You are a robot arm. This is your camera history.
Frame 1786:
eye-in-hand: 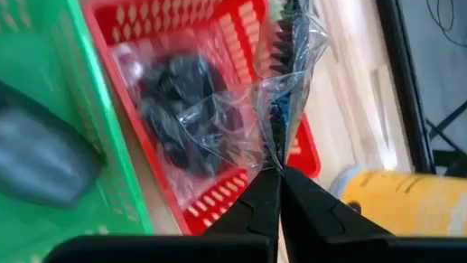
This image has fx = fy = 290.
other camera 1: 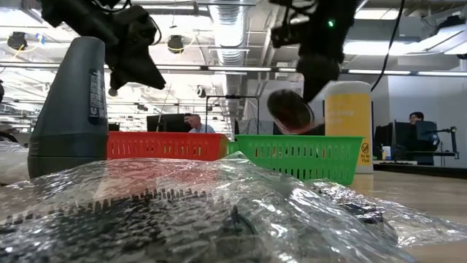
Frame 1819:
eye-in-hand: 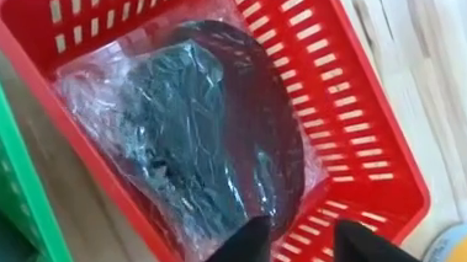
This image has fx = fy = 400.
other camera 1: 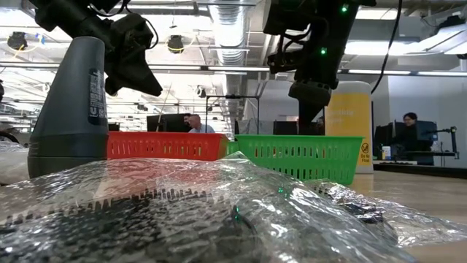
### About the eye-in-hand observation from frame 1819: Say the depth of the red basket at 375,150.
18.1 centimetres.

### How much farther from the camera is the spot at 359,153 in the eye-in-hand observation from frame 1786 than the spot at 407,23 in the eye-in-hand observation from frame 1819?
7.4 centimetres.

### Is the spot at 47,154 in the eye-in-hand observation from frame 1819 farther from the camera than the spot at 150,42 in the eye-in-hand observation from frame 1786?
No.

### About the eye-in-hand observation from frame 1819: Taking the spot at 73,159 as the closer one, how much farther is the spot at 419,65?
9.2 centimetres.

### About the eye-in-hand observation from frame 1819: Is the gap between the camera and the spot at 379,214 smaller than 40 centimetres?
Yes.

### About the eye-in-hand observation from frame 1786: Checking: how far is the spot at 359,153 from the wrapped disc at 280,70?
26.9 centimetres.

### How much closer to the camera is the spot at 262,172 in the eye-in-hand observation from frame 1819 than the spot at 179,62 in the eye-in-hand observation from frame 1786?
3.3 centimetres.

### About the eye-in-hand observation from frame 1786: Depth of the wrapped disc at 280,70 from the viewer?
10.4 centimetres.

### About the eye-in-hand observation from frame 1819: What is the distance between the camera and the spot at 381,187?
18.8 centimetres.

